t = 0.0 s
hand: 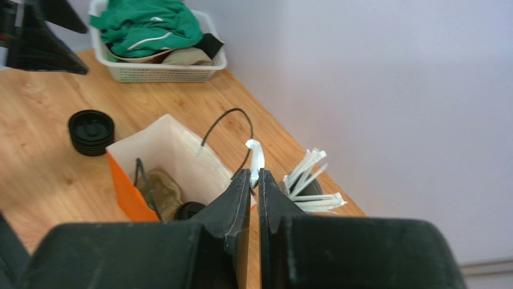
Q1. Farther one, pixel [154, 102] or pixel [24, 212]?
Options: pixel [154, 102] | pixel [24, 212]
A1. pixel [154, 102]

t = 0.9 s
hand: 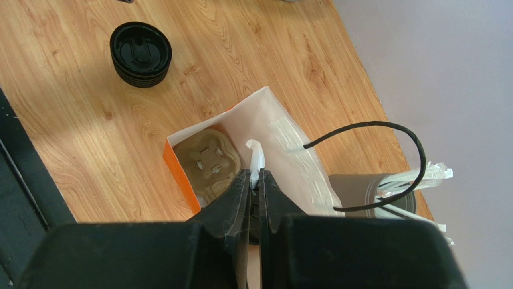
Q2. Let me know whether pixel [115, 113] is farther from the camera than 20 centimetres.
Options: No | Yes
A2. Yes

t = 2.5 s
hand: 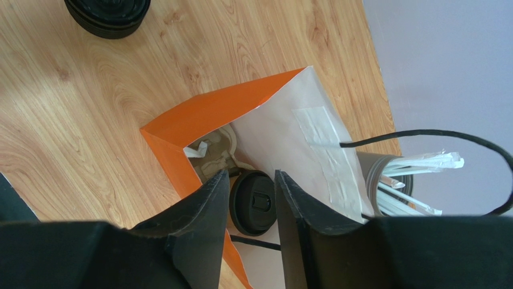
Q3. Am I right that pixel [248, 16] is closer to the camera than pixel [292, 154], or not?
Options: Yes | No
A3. No

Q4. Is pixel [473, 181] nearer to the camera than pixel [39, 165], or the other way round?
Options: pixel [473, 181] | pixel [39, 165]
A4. pixel [39, 165]

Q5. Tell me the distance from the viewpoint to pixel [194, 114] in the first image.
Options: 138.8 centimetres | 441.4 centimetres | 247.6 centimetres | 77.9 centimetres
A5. 77.9 centimetres

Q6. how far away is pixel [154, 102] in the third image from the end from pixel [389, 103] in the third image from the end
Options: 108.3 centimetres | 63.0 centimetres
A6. 63.0 centimetres

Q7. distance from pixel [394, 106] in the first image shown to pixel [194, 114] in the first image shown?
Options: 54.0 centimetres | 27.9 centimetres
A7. 54.0 centimetres

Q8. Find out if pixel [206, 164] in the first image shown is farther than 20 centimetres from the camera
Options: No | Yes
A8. Yes

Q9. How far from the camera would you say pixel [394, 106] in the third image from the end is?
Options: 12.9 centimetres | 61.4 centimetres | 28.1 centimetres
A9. 61.4 centimetres

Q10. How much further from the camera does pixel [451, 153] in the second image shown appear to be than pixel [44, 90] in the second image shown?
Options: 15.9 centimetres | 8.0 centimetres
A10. 15.9 centimetres

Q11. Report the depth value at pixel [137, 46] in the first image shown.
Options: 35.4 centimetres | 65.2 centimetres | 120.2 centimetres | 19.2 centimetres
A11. 65.2 centimetres

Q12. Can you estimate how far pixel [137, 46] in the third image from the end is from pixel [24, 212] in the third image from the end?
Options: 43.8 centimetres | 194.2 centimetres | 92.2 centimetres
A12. 43.8 centimetres

